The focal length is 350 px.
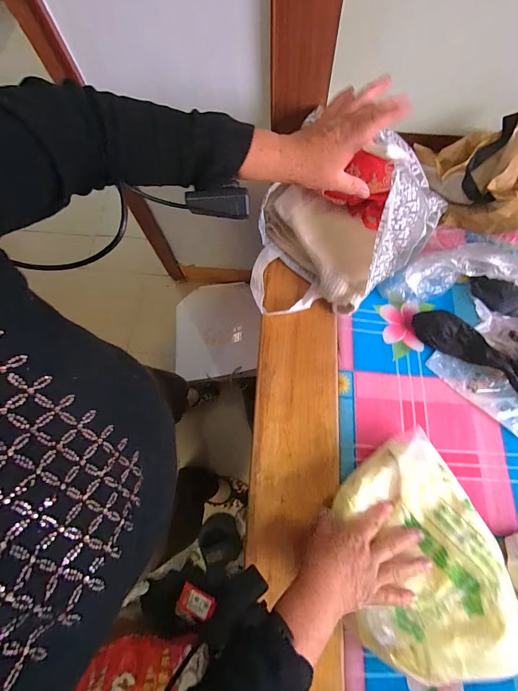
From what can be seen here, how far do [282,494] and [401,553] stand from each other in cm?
16.8

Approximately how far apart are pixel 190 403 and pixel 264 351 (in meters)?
0.759

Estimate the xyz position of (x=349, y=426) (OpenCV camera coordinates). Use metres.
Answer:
(0.149, 0.118, 0.573)

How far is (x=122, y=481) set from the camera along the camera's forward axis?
295mm

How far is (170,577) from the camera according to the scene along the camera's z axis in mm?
1205

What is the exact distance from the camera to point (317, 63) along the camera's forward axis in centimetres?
56.4

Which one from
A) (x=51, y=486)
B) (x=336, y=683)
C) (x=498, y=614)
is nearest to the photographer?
(x=51, y=486)

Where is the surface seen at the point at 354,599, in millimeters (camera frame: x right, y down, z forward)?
(109, 271, 421)

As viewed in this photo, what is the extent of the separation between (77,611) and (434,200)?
27.06 inches

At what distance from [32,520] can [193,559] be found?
1125 millimetres

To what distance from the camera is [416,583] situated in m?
0.452

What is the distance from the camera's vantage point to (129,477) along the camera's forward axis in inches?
12.01

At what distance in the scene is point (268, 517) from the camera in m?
0.530

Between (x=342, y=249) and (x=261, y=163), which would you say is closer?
(x=261, y=163)

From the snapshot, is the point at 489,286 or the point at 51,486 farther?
the point at 489,286

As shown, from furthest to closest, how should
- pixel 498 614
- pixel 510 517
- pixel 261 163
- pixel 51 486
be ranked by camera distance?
pixel 510 517 > pixel 498 614 > pixel 261 163 > pixel 51 486

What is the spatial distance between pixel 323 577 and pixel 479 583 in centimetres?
20.0

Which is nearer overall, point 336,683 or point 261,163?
point 261,163

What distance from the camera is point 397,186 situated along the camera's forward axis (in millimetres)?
443

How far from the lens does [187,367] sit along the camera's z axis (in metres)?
1.268

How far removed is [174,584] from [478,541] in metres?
1.016

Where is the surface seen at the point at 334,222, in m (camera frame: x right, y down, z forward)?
(0.133, -0.218, 0.562)

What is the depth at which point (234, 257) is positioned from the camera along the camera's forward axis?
48.73 inches
